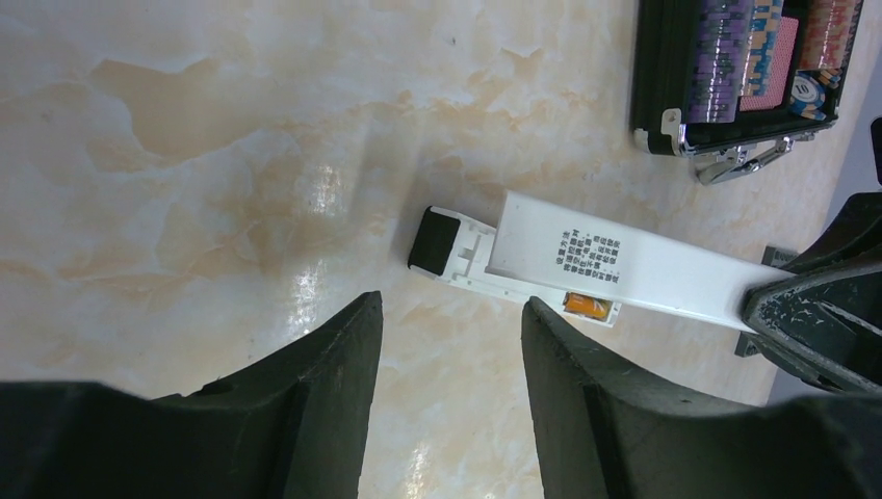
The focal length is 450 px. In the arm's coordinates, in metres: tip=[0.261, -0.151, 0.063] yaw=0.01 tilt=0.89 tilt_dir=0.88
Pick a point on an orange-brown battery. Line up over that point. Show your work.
Orange-brown battery: at (574, 307)
Where the gripper would land: (372, 273)
Error right in the picture ≈ 0.112 m
Error up in the picture ≈ -0.034 m
Picture right, in the arm's axes = (cos(yaw), sin(yaw)) = (cos(0.01), sin(0.01)) = (1.000, 0.010)
Picture up, in the arm's axes = (-sin(yaw), cos(yaw)) = (-0.010, 1.000)
Move = error right · picture right + error up · picture up = 0.112 · (1.000, 0.010) + (-0.034) · (-0.010, 1.000) = (0.112, -0.033) m
Target = tip + move = (0.261, -0.151) + (0.112, -0.033) = (0.373, -0.184) m
Distance to move = √(0.112² + (-0.033)²) = 0.117 m
Lined up before the move (within 0.02 m)? 0.117 ≥ 0.02, so no
